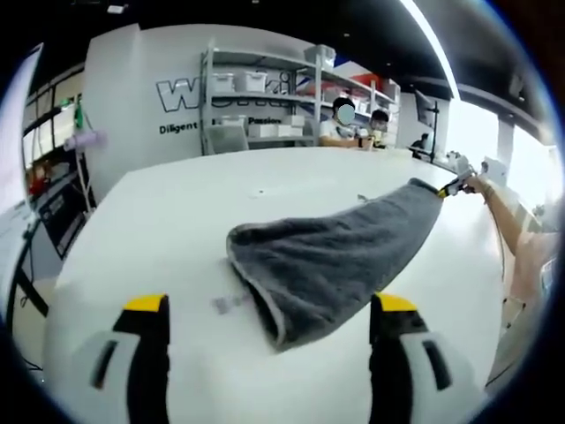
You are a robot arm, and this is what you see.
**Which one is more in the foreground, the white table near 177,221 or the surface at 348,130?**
the white table near 177,221

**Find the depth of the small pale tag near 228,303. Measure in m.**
around 0.185 m

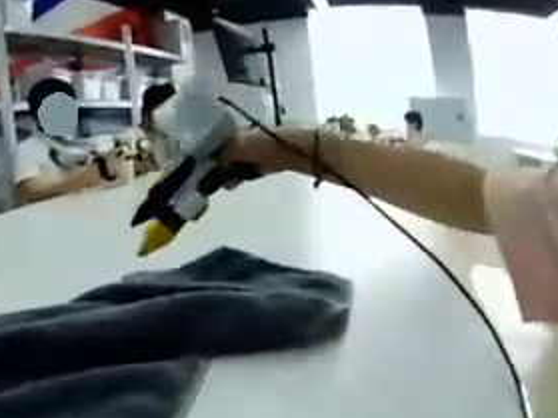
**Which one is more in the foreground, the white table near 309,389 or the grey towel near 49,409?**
the grey towel

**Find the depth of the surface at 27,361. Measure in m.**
around 0.254 m

